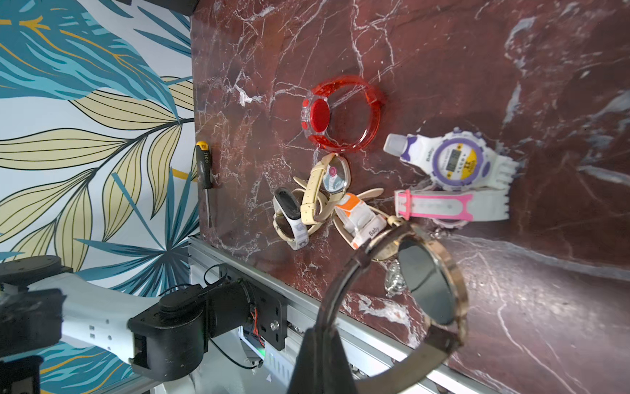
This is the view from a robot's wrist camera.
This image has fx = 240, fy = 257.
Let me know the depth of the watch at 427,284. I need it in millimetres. Its depth is about 103 mm.
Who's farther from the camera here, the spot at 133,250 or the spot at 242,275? It would be the spot at 133,250.
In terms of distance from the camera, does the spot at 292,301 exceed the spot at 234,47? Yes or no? no
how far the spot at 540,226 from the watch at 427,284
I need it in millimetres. ~96 mm
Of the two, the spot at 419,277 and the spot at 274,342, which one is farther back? The spot at 274,342 sits farther back.
